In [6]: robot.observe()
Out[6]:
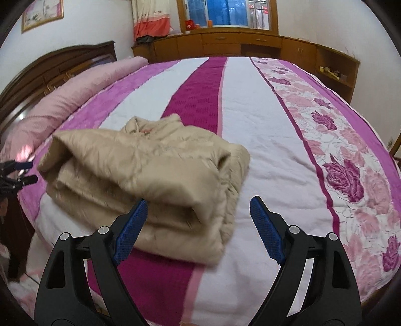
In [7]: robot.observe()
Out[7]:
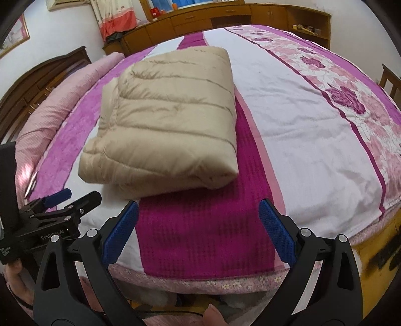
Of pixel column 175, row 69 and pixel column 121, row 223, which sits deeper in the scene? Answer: I think pixel column 175, row 69.
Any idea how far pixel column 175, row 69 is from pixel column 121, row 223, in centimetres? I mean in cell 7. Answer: Around 21.9 centimetres, point to point.
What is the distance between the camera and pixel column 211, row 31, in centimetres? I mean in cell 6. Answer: The camera is 153.6 centimetres from pixel column 211, row 31.
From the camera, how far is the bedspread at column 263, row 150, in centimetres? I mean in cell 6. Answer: Looks like 29.2 centimetres.
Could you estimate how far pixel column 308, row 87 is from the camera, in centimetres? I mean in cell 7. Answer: That's 26.3 centimetres.
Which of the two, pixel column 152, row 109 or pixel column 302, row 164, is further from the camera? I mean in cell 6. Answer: Pixel column 152, row 109 is further away.
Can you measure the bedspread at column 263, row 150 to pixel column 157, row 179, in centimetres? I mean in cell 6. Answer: Just about 23.5 centimetres.
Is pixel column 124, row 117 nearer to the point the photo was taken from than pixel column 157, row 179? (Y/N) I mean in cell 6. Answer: N
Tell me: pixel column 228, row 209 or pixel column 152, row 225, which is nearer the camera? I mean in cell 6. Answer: Pixel column 152, row 225 is closer to the camera.
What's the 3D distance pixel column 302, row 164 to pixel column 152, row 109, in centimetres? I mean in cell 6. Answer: They're about 48.9 centimetres apart.
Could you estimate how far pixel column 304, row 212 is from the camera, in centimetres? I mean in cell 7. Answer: Looks like 14.0 centimetres.
